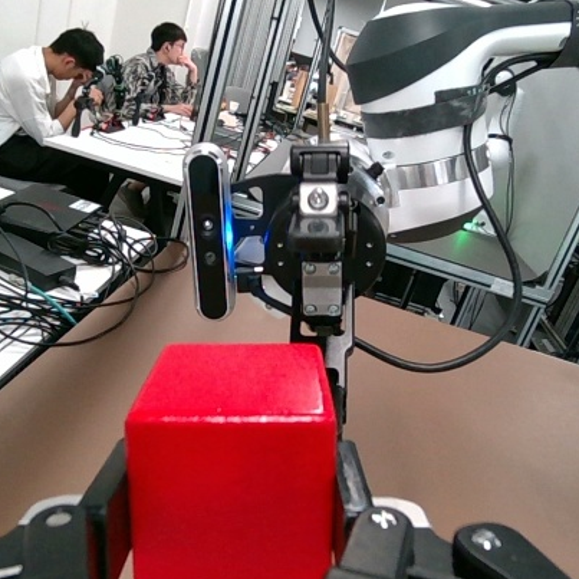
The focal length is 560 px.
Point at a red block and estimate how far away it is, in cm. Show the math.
Position in the image: (229, 424)
Edges: (127, 469), (334, 469)
Apparent size = 334 - 127 = 207 px
Real size: about 4.9 cm
Distance = focal length * real size / apparent size = 560 * 4.9 / 207 = 13.3 cm
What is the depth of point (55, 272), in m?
1.074
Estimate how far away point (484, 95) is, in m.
0.432
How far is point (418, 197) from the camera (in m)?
0.446
